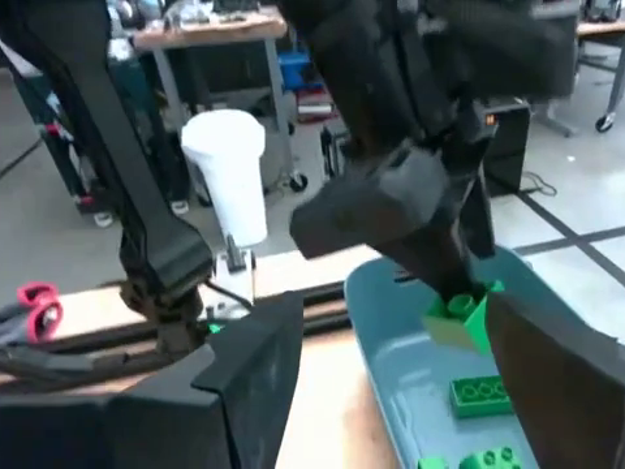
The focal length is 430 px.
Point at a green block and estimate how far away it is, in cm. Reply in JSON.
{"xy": [478, 395], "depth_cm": 41.5}
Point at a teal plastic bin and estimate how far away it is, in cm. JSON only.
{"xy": [414, 366], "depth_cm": 46.7}
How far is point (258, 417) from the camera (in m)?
0.073
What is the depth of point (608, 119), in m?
3.189
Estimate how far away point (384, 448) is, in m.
0.393
